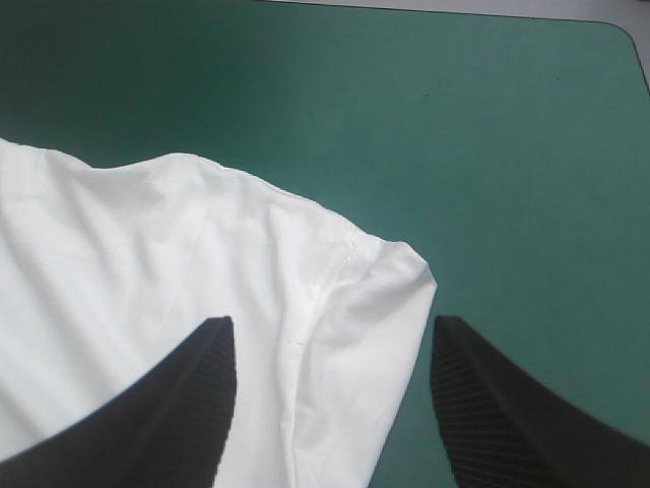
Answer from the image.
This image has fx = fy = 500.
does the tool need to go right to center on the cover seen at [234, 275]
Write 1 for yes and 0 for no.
0
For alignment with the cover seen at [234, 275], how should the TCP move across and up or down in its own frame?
left by 0.074 m; down by 0.111 m
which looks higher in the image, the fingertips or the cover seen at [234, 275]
the cover seen at [234, 275]
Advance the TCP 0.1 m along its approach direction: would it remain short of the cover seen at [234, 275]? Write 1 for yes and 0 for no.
1
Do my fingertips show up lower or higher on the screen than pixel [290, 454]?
higher
